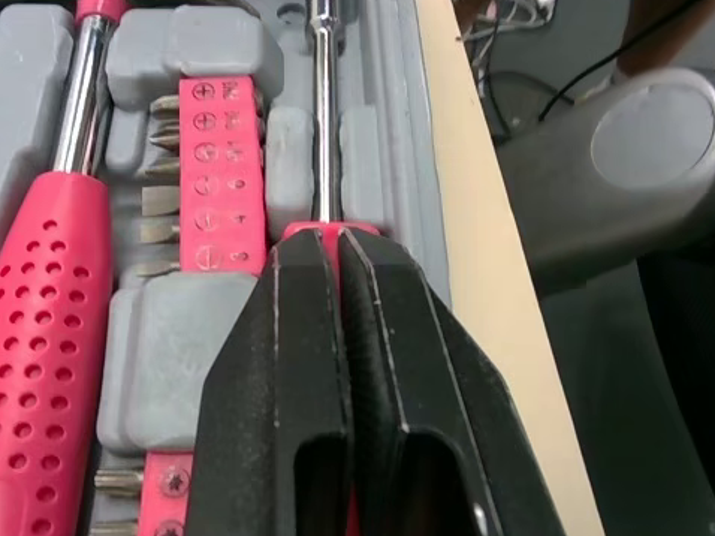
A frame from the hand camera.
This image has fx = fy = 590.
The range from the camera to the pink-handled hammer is 0.103 metres.
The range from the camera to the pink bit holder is 0.117 metres.
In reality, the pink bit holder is 0.016 metres wide.
